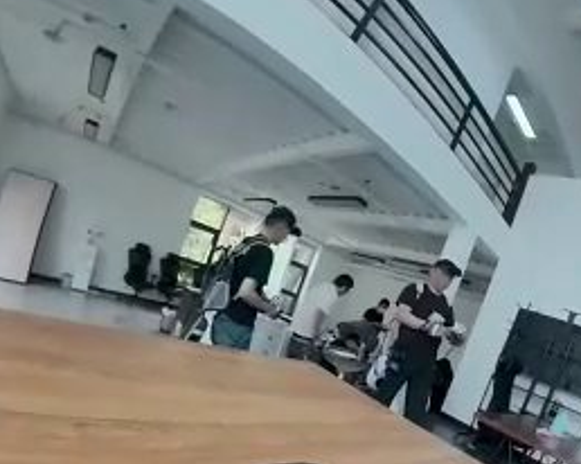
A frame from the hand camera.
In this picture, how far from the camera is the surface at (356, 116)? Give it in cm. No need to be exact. 247
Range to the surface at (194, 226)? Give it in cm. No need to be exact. 572
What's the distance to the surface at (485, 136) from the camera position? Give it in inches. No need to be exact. 132
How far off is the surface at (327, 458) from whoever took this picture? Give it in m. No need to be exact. 0.42
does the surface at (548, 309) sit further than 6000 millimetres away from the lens no
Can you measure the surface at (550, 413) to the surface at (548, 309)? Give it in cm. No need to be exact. 109
